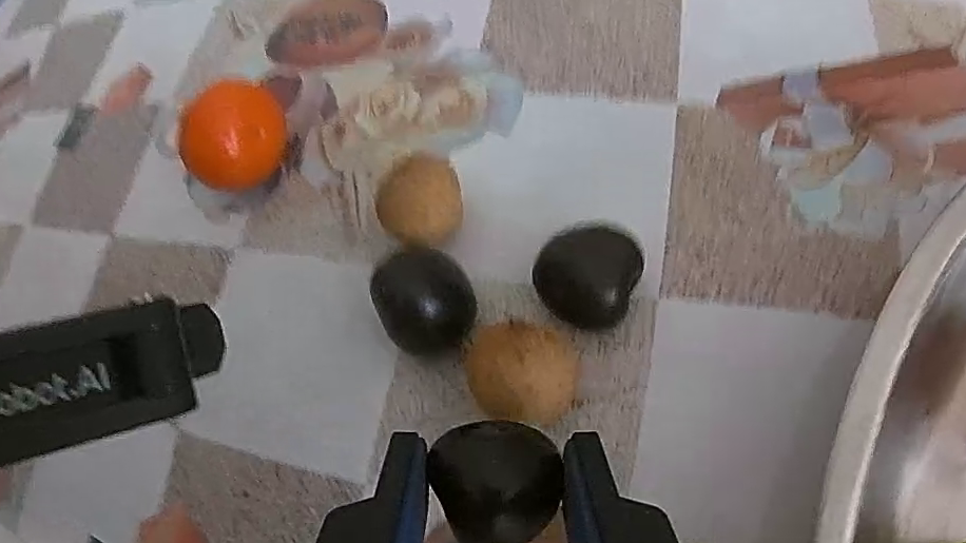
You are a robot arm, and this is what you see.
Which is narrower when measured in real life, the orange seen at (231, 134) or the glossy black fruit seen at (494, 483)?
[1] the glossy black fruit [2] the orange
[1] the glossy black fruit

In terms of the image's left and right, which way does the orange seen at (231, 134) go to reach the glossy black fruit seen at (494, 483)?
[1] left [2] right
[2] right

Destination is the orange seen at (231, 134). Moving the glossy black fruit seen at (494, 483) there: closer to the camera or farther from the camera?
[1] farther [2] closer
[1] farther

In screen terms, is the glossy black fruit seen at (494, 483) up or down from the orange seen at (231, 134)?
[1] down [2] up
[1] down

